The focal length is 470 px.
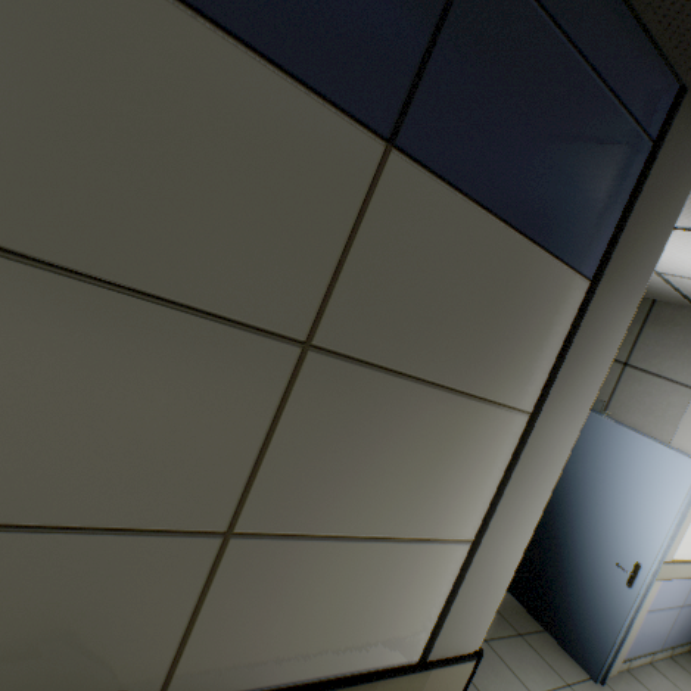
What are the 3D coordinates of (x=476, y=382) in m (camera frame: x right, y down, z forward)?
(0.41, 0.11, 1.45)

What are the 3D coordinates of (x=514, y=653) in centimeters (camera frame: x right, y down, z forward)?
(141, 254, 396)

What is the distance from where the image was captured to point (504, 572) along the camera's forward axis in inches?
71.2

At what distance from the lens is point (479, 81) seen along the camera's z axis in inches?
43.9

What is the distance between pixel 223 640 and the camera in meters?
1.28

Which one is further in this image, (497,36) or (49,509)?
(497,36)

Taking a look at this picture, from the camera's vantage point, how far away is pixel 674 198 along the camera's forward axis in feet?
5.27

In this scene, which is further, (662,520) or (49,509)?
(662,520)

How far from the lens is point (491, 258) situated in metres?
1.32

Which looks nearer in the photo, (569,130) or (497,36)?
(497,36)

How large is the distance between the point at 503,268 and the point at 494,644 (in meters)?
3.83

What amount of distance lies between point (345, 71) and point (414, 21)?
8.1 inches

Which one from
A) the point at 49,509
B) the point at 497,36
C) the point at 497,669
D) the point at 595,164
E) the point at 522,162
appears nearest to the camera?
the point at 49,509

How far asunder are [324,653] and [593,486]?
3.77m

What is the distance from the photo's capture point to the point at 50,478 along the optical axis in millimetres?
943

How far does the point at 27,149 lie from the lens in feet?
2.50

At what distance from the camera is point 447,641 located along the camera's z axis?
1.76 metres

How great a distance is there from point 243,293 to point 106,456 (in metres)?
0.42

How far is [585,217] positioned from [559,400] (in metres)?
0.63

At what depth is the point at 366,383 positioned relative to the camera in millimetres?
1240

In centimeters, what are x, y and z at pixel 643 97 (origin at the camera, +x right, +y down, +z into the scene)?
(94, -78, 141)

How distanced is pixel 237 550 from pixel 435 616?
909 millimetres

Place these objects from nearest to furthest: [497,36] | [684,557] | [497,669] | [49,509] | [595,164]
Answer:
[49,509], [497,36], [595,164], [497,669], [684,557]
